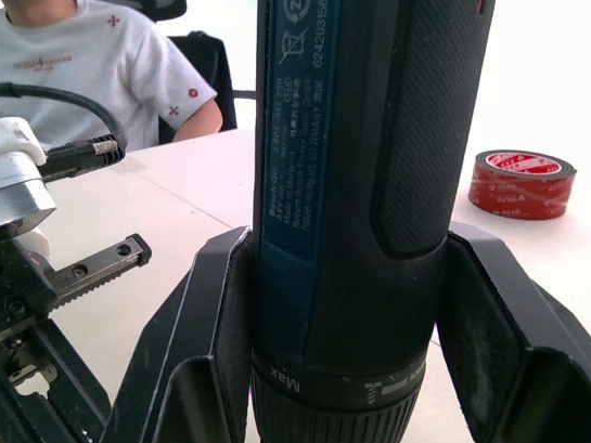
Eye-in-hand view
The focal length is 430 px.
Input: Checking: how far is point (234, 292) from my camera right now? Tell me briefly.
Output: It's roughly 2.8 in from the lens.
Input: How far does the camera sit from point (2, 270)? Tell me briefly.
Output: Roughly 5.0 in from the viewpoint.
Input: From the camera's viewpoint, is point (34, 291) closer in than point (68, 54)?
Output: Yes
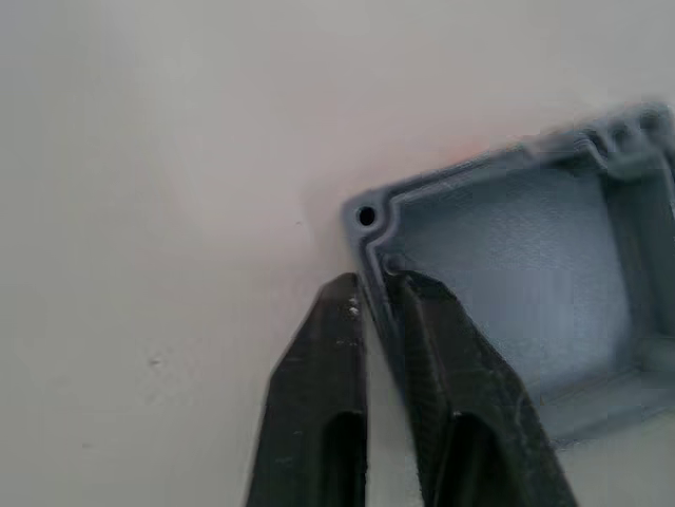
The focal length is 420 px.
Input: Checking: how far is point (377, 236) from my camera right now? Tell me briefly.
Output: It's roughly 3.6 in from the lens.
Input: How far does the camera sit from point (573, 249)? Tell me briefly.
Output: Roughly 3.9 in from the viewpoint.
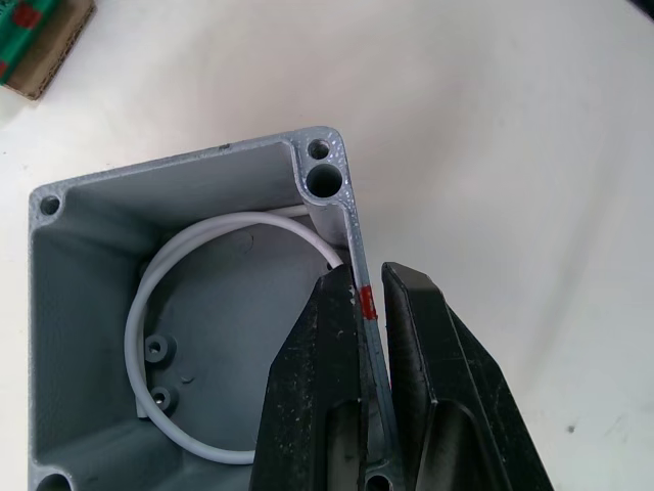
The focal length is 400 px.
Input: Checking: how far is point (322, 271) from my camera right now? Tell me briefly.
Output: It's roughly 4.4 in from the lens.
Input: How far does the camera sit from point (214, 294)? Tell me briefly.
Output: Roughly 4.5 in from the viewpoint.
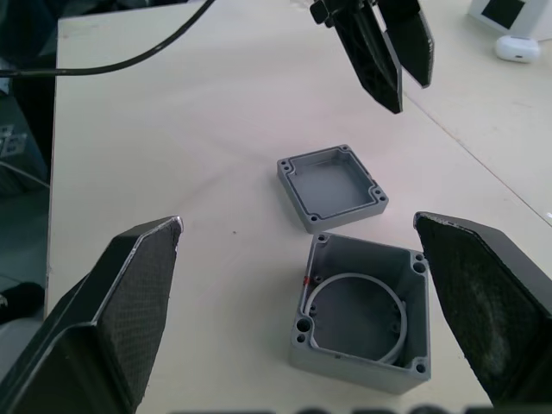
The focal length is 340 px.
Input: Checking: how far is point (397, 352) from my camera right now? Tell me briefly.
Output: It's roughly 7.2 in from the lens.
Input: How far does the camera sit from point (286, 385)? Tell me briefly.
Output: Roughly 7.7 in from the viewpoint.
